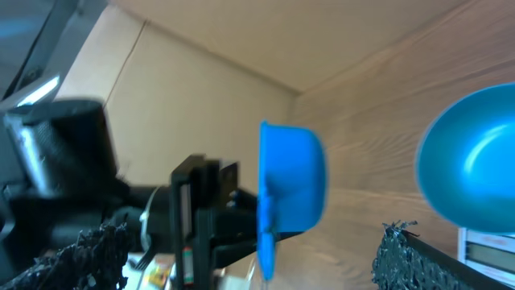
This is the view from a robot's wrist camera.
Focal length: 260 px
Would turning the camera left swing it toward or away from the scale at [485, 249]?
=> Away from
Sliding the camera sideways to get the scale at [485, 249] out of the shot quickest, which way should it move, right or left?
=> Left
